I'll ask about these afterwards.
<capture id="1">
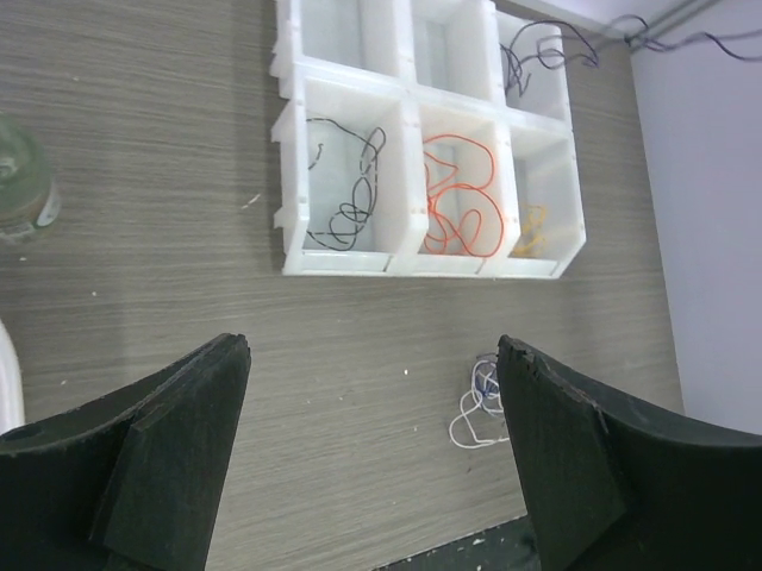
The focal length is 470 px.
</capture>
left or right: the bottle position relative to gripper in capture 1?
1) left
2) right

1

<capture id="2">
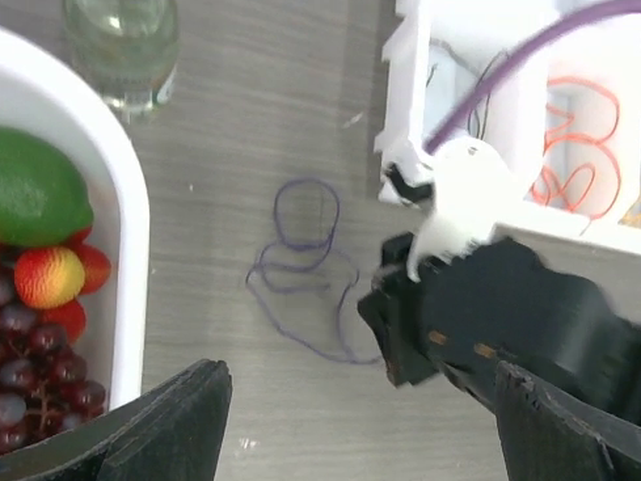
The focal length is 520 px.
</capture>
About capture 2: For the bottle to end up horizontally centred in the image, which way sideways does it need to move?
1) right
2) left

1

